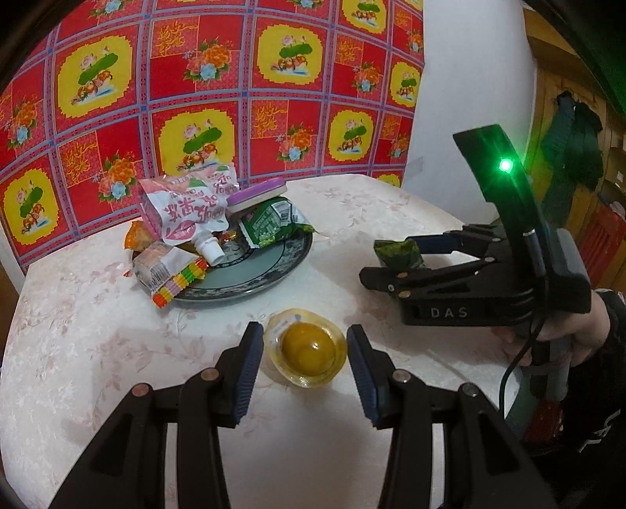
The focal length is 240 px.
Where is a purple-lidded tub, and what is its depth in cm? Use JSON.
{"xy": [258, 196], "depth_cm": 20.1}
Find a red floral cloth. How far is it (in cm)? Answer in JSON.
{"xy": [157, 98], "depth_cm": 21.4}
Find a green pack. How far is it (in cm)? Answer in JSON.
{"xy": [270, 225], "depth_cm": 20.2}
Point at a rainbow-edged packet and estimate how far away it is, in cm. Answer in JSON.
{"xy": [168, 274], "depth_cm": 14.5}
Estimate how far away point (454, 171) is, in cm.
72.7
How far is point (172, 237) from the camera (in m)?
0.16
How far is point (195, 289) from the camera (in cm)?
17.2
